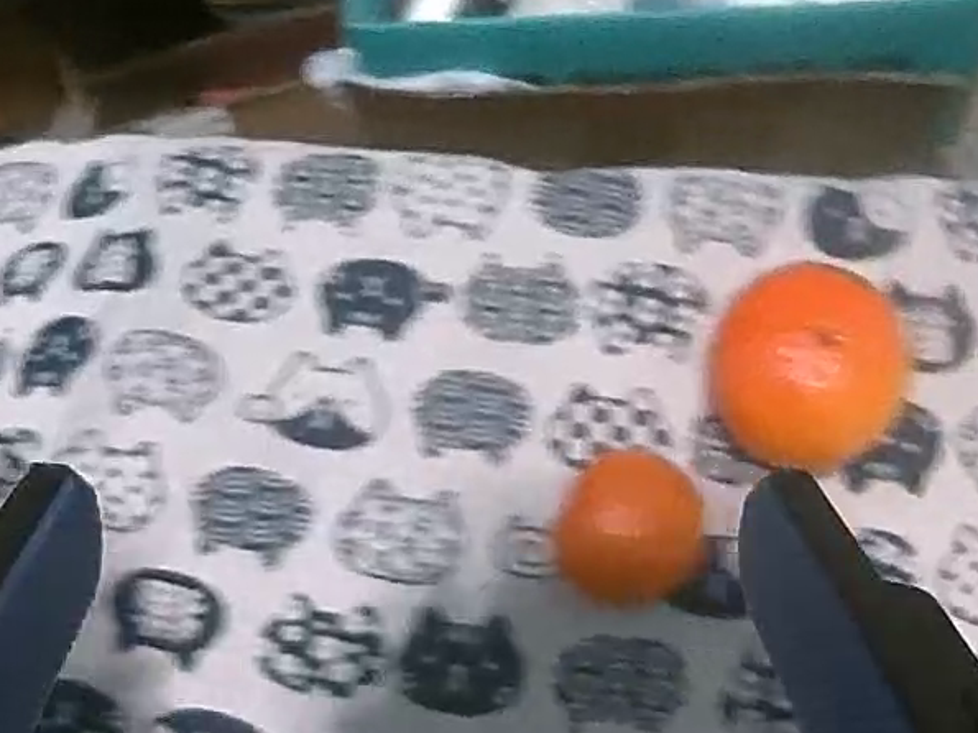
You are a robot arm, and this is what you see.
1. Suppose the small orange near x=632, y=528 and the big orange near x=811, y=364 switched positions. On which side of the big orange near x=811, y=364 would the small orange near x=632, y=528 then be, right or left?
Right
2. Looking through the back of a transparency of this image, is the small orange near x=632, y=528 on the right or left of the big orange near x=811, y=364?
Right
